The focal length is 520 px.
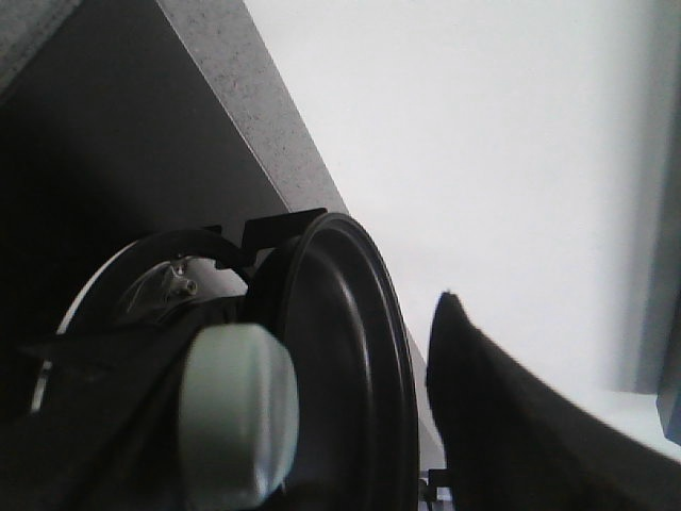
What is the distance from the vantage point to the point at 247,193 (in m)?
0.344

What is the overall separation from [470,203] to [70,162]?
14.78 inches

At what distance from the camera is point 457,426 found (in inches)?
4.11

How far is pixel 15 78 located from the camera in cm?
19.3

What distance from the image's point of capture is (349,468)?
26.9 cm

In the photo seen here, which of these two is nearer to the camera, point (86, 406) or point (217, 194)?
point (86, 406)

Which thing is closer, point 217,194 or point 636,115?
point 217,194

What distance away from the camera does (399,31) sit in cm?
37.8

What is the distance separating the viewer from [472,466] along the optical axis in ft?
0.314

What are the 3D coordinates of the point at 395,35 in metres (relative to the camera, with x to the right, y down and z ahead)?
(0.039, -0.143, 0.382)

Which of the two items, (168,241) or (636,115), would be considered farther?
(636,115)

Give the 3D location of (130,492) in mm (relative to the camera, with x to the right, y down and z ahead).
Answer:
(-30, 37, 75)

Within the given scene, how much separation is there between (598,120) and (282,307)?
1.119 feet

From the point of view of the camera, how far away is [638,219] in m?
0.488

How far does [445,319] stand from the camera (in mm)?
114

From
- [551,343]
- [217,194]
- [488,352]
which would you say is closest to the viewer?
[488,352]

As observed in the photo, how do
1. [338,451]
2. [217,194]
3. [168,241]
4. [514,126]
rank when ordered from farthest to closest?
[514,126] → [217,194] → [338,451] → [168,241]

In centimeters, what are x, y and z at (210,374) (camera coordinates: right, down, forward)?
(-2.3, 2.5, 9.3)

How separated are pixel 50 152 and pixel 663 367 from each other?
74.7 cm

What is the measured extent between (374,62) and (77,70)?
9.18 inches

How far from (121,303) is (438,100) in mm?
300

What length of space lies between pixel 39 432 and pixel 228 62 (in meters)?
0.313

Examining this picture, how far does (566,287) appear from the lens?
0.589 metres
